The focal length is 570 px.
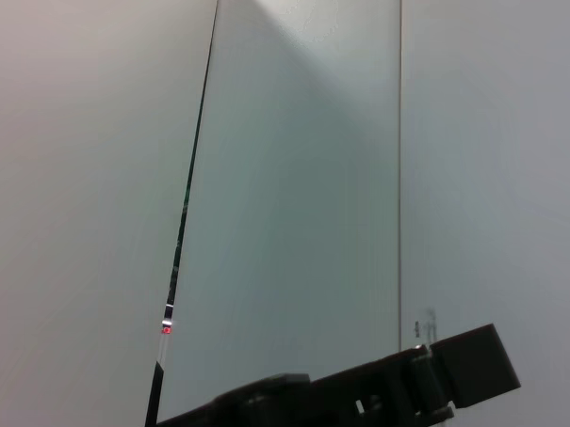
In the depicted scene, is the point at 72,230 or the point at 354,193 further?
the point at 72,230

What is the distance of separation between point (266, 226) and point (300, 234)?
0.067m

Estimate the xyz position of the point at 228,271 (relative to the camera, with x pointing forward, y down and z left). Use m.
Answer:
(0.767, 0.078, 0.076)

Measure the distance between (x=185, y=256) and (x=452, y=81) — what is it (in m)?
0.461

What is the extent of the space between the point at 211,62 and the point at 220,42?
3.7 cm

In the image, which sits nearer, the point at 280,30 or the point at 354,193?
the point at 354,193

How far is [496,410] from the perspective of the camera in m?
0.454

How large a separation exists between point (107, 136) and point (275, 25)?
29.8cm

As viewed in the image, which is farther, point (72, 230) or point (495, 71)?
point (72, 230)

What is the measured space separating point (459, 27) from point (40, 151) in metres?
0.540

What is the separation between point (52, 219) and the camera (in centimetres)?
74.9

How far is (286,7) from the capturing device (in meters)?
0.857

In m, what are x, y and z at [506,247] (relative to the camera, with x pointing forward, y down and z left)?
(0.492, 0.030, -0.190)

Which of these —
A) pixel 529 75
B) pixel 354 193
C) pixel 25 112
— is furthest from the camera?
pixel 25 112

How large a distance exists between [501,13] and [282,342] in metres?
0.416

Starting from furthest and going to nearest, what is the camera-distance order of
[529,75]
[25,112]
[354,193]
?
1. [25,112]
2. [354,193]
3. [529,75]

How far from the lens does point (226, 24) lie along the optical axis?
3.206ft

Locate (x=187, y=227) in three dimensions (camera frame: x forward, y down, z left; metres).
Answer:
(0.870, 0.021, 0.148)

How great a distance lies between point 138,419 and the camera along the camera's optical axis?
773 millimetres

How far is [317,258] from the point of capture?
2.130 feet

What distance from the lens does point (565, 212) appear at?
18.35 inches

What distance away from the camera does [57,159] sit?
0.772 m

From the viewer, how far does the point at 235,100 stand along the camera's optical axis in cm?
88.4
